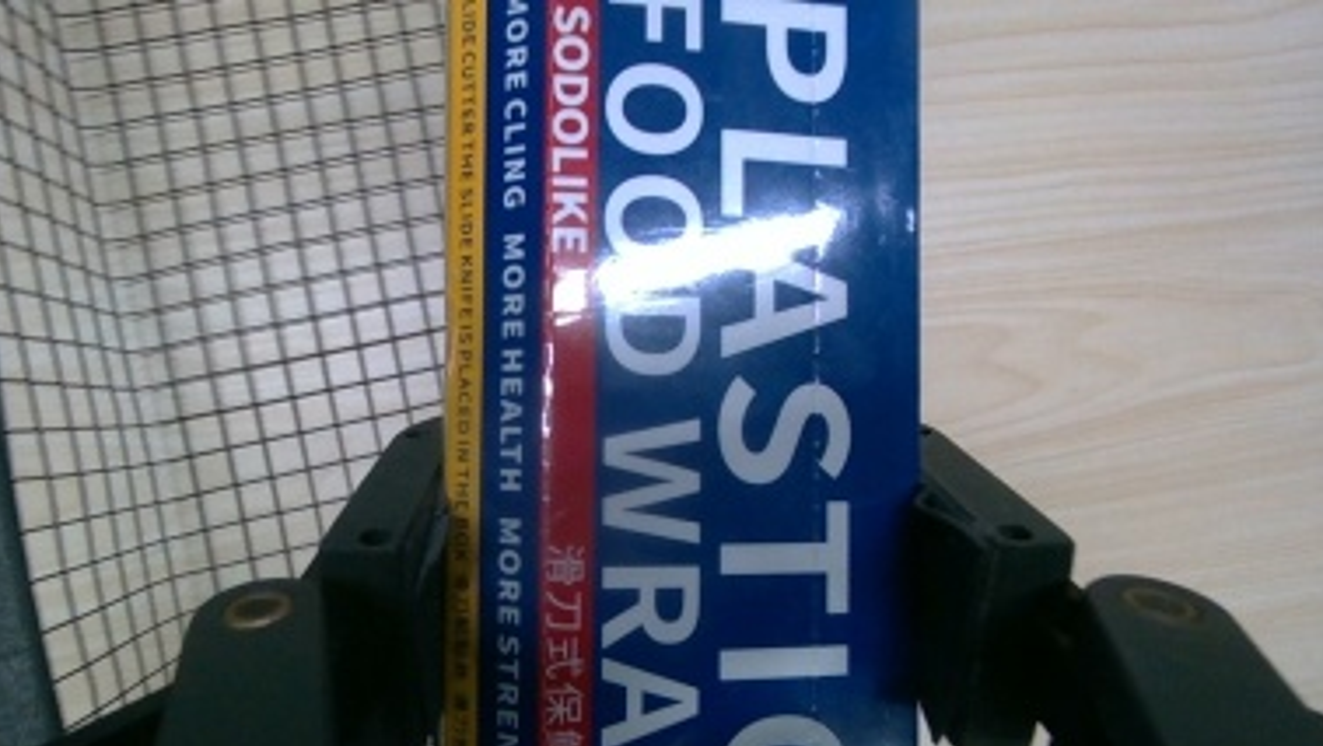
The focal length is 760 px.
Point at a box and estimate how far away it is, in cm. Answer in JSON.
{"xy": [684, 446], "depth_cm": 8.2}
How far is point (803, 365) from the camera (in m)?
0.083
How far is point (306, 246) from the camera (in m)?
0.262
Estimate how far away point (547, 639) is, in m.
0.080
